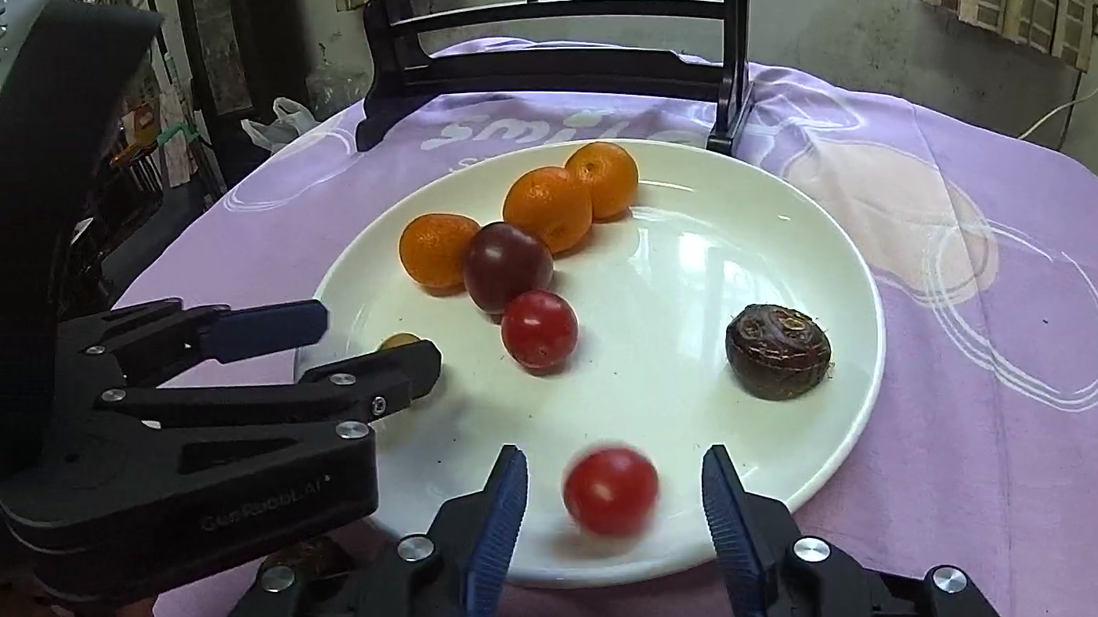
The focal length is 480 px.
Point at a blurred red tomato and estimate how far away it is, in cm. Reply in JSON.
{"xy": [612, 490], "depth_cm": 13.6}
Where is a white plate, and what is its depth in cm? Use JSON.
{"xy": [771, 242], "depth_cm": 23.5}
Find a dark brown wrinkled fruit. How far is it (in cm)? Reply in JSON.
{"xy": [780, 351], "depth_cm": 16.8}
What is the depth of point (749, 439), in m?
0.170
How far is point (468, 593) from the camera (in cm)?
6.9
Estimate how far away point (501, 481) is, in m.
0.102
